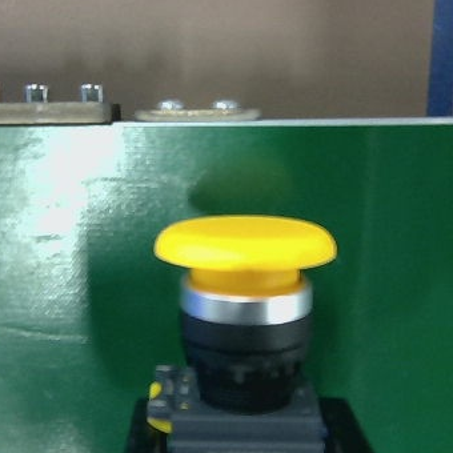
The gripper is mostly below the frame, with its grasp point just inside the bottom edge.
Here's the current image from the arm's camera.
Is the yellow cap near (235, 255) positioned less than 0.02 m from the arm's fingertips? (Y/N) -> N.
